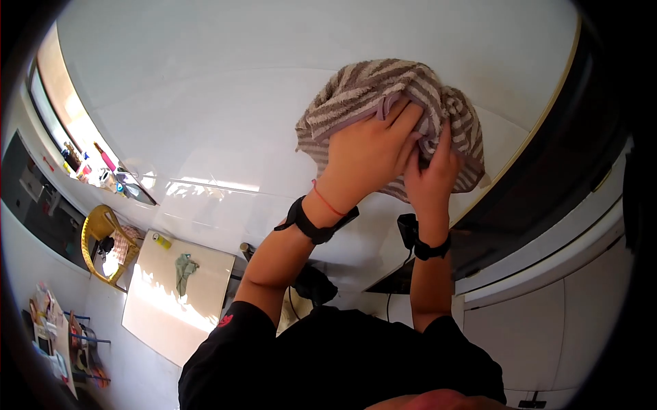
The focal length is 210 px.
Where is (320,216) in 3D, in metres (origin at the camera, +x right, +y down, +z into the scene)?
(0.000, 0.019, 0.274)

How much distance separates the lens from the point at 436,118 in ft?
0.600

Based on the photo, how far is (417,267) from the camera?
1.154ft

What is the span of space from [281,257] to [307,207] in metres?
0.094

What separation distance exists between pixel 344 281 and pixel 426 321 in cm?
124.8

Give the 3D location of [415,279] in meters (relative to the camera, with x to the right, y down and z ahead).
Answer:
(0.184, 0.151, 0.360)

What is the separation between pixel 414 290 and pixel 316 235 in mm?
247

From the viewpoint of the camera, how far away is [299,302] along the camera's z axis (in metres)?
1.035

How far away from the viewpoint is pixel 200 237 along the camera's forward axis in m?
1.175

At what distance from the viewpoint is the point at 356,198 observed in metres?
0.255

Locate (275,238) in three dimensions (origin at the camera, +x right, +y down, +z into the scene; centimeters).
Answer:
(-6.9, 5.6, 31.4)

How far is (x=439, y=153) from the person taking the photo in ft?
0.751

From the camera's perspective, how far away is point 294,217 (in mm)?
282

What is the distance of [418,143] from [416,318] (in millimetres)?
349

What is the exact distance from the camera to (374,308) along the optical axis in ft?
4.664

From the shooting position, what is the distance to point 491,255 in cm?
98.5
